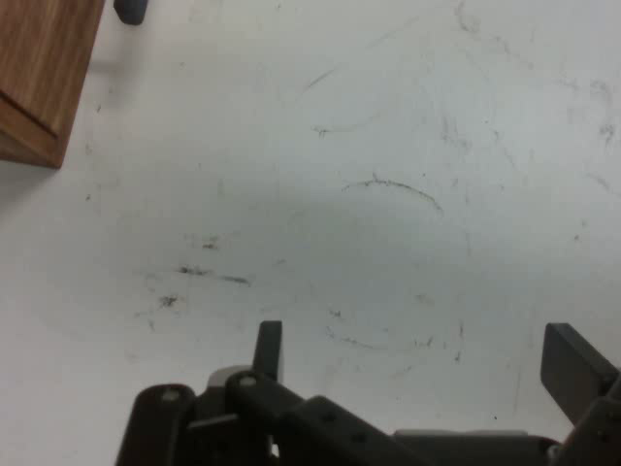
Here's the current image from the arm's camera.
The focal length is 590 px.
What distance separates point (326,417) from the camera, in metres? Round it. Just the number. 0.11
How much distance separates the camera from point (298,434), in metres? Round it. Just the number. 0.11
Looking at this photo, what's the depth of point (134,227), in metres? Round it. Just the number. 0.40
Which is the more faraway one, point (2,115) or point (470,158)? point (470,158)
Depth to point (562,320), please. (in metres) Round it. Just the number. 0.38
